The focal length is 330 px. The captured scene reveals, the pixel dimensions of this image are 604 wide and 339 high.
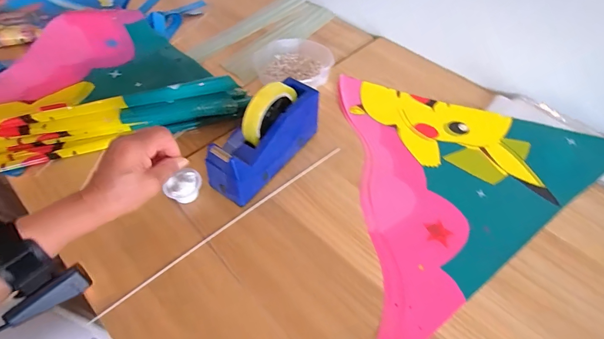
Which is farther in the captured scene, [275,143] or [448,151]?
[448,151]

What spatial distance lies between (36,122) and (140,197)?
31.9 centimetres

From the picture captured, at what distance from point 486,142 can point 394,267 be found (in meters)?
0.315

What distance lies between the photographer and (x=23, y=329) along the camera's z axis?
0.573 metres

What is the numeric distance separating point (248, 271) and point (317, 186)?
16.8cm

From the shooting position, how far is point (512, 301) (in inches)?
16.76

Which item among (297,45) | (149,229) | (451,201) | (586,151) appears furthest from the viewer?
(297,45)

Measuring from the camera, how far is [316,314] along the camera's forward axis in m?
0.411

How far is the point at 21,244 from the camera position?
299 mm

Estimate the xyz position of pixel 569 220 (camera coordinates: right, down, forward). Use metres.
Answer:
(0.412, 0.079, 0.505)

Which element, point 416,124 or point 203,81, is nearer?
point 203,81

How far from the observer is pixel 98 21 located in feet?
2.350

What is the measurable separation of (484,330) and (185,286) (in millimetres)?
379

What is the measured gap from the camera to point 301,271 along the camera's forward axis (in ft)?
1.455

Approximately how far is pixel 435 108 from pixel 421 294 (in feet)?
1.239

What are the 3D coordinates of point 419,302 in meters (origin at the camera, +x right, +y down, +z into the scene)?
(0.150, 0.169, 0.418)

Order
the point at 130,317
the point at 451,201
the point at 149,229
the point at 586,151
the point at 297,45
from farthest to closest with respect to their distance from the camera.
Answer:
the point at 297,45
the point at 586,151
the point at 451,201
the point at 149,229
the point at 130,317

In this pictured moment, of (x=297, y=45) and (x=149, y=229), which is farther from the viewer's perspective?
(x=297, y=45)

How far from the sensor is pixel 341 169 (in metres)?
0.546

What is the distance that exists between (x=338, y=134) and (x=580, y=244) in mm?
398

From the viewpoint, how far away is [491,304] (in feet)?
1.386

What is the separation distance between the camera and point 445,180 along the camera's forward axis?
54.2 cm

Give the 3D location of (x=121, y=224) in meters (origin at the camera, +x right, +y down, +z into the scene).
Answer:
(-0.251, 0.076, 0.455)
